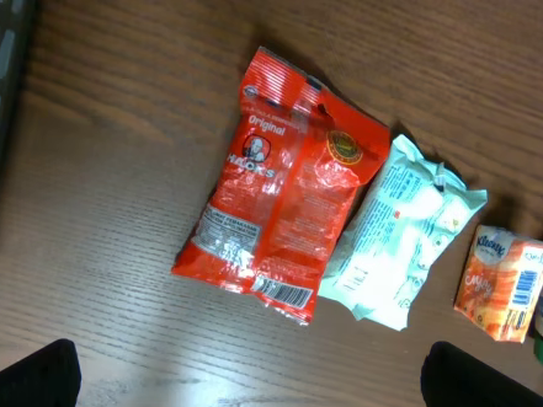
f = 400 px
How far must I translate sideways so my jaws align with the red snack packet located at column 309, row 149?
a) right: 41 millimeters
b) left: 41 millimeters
a) right: 41 millimeters
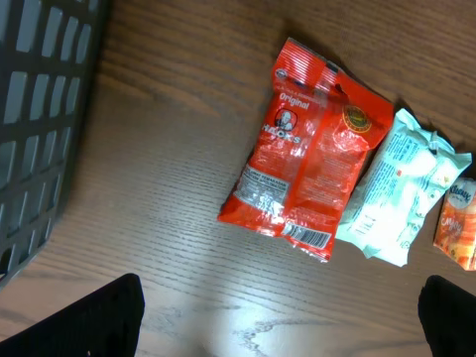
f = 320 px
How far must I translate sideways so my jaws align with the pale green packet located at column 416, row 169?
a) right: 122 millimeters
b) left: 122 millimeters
a) right: 122 millimeters
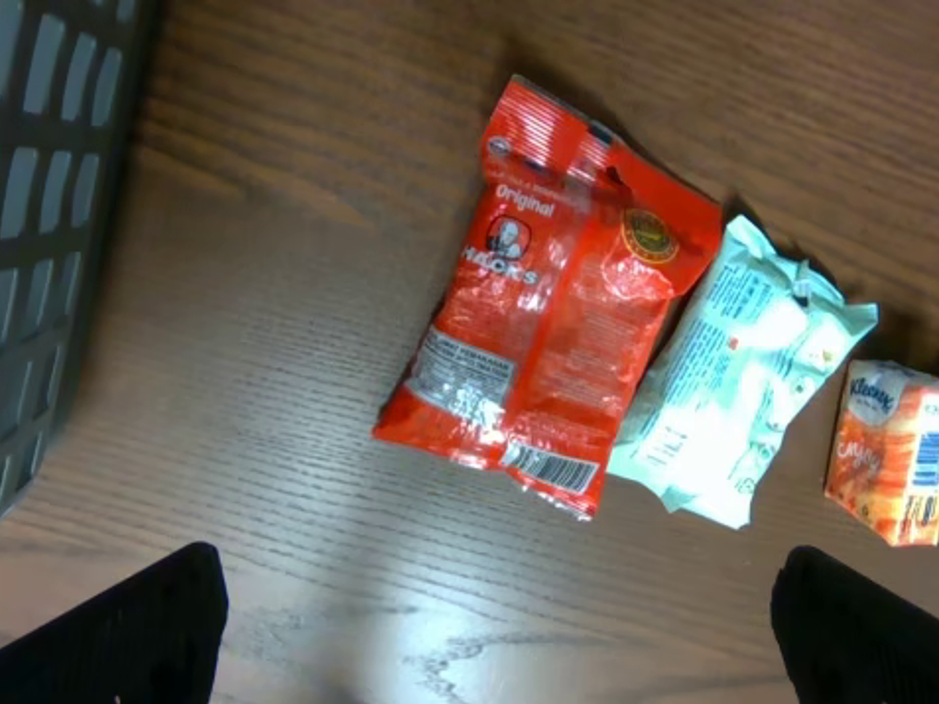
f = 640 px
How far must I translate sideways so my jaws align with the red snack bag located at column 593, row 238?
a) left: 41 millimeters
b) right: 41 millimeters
b) right: 41 millimeters
